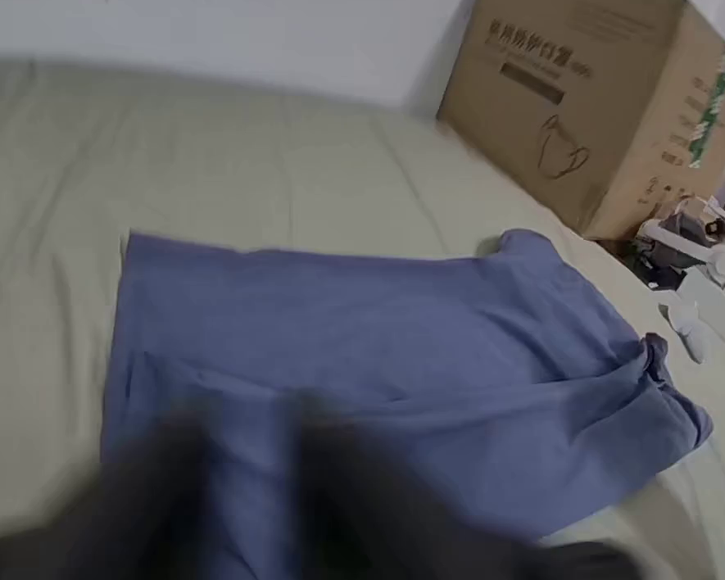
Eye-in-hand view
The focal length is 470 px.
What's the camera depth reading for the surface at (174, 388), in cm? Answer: 31.8 cm
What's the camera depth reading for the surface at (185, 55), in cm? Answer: 88.7 cm
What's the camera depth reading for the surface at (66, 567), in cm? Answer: 4.9 cm
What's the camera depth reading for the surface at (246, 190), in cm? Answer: 57.9 cm
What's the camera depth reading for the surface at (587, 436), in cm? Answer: 43.6 cm
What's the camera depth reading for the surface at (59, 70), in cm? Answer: 70.6 cm
